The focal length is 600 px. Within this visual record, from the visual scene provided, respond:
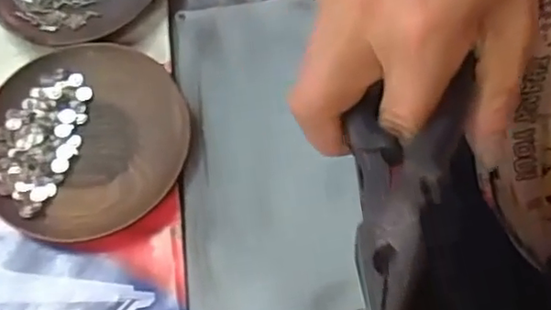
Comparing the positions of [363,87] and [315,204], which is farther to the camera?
[315,204]

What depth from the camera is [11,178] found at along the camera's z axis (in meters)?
0.32

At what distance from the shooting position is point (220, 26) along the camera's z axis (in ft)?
1.18

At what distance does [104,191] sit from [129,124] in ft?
0.13

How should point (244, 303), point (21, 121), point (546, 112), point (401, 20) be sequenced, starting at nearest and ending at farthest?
point (401, 20) → point (244, 303) → point (21, 121) → point (546, 112)

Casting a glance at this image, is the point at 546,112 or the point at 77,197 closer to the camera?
the point at 77,197

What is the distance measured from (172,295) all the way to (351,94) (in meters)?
0.14

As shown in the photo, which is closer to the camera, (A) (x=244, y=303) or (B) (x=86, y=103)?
(A) (x=244, y=303)

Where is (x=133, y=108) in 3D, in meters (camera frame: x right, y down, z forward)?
(-0.081, -0.026, 0.338)

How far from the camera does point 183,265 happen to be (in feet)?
1.00

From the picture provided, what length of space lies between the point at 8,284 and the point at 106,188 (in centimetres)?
7.1

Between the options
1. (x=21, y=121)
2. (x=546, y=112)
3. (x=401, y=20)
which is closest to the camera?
(x=401, y=20)

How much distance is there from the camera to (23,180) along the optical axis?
319 mm

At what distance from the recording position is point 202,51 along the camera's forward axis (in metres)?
0.35

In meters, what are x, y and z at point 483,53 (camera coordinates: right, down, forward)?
(0.082, -0.040, 0.237)

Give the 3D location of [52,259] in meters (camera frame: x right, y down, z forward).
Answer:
(-0.119, 0.056, 0.314)

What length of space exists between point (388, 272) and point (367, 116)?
66 mm

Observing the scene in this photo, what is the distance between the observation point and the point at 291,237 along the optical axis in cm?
30.6

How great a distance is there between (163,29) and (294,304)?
0.596 ft

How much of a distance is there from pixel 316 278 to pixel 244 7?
17.0 centimetres

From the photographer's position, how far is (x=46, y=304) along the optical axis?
11.89 inches

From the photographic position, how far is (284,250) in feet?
1.00

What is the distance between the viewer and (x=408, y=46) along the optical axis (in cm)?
22.1
